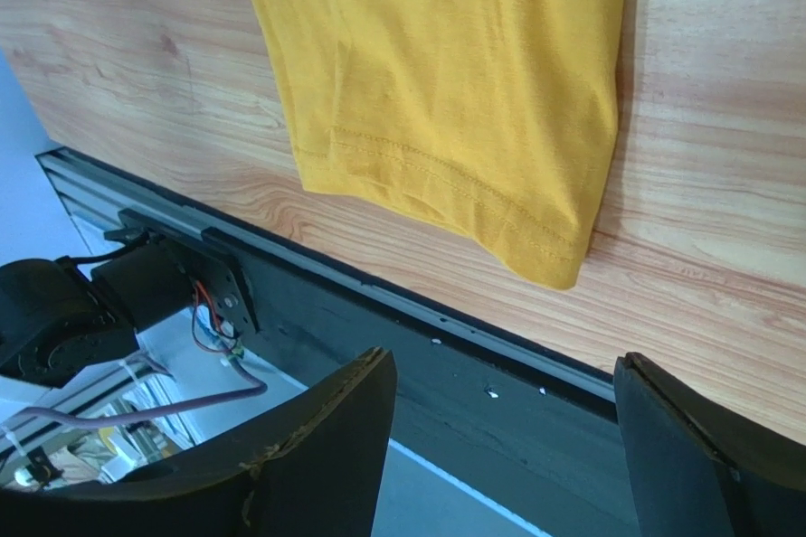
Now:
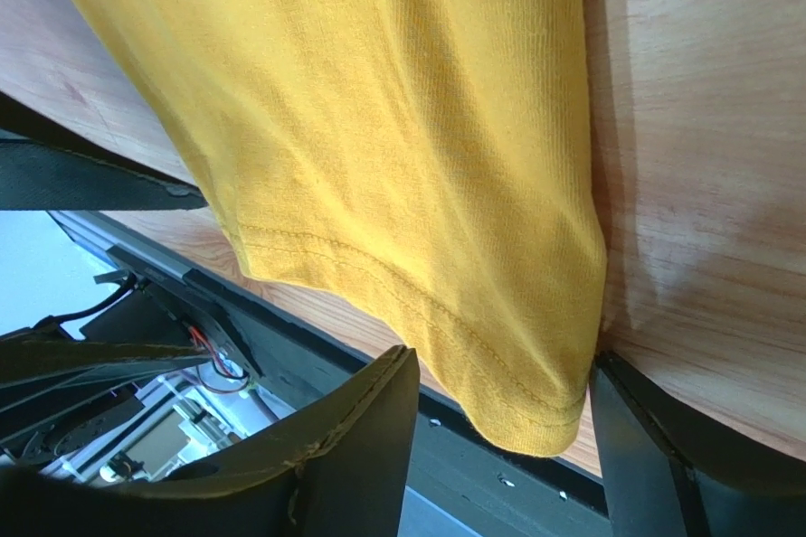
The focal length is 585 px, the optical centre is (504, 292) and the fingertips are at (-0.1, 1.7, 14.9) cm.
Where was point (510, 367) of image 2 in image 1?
[539, 218]
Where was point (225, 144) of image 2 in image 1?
[332, 69]
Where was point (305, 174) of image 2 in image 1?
[397, 89]
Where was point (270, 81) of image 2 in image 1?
[398, 12]
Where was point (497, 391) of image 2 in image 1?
[527, 236]
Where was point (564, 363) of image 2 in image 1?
[581, 205]
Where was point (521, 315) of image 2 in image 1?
[552, 173]
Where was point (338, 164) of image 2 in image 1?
[431, 76]
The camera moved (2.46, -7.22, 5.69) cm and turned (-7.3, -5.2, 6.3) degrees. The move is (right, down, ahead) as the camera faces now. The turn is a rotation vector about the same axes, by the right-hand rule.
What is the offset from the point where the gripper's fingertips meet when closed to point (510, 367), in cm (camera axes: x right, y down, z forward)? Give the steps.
Same point in image 1: (539, 218)
Lens distortion: small
Without the rotation = (539, 218) rotated by (7.3, 5.2, -6.3) degrees = (581, 133)
Disparity in y = 133 - 367 = -234 px
Pixels from centre = 133 - 292 = -159 px
Depth = (focal length · move down - pixels from centre · move ahead) / disparity = (585 · (-7.22) - (-159) · 5.69) / (-234) = (-4223.7 - (-904.71)) / (-234) = -3318.99 / (-234) = 14.2 cm
Right of the camera = (x - centre x) · depth / focal length = (510 - 504) · 14.2 / 585 = 0.1 cm
Down from the camera = (y - centre y) · depth / focal length = (367 - 292) · 14.2 / 585 = 1.8 cm
From the fingertips = (right, down, depth) - fingertips = (0.1, 1.8, 14.2) - (-0.1, 1.7, 14.9) = (0.2, 0.1, -0.7) cm
Is that point where the fingertips would close? yes
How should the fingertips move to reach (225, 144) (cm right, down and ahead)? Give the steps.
Same point in image 1: (332, 69)
Lens distortion: small
Without the rotation = (332, 69) rotated by (7.3, 5.2, -6.3) degrees = (352, 4)
Disparity in y = 4 - 144 = -140 px
Pixels from centre = 4 - 292 = -288 px
Depth = (focal length · move down - pixels from centre · move ahead) / disparity = (585 · (-7.22) - (-288) · 5.69) / (-140) = (-4223.7 - (-1638.72)) / (-140) = -2584.98 / (-140) = 18.5 cm
Right of the camera = (x - centre x) · depth / focal length = (225 - 504) · 18.5 / 585 = -8.8 cm
Down from the camera = (y - centre y) · depth / focal length = (144 - 292) · 18.5 / 585 = -4.7 cm
From the fingertips = (right, down, depth) - fingertips = (-8.8, -4.7, 18.5) - (-0.1, 1.7, 14.9) = (-8.7, -6.4, 3.6) cm
Is that point where the fingertips would close? no
